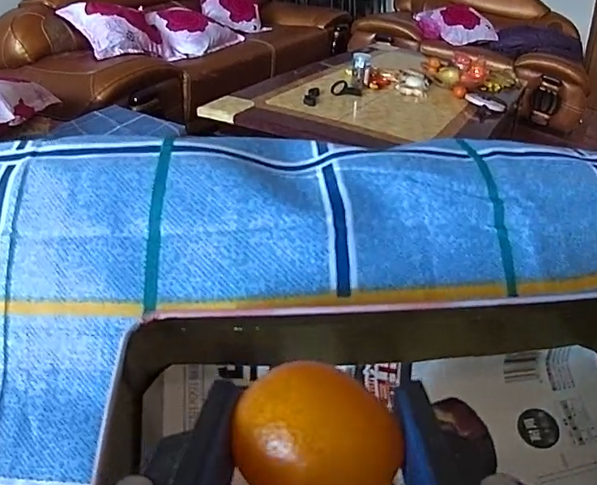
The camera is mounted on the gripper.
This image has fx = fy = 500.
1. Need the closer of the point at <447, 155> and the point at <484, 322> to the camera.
point at <484, 322>
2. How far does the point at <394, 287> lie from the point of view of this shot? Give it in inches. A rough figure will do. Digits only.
8
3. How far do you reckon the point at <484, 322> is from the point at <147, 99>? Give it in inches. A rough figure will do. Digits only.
72
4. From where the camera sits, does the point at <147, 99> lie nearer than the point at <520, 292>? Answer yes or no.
No
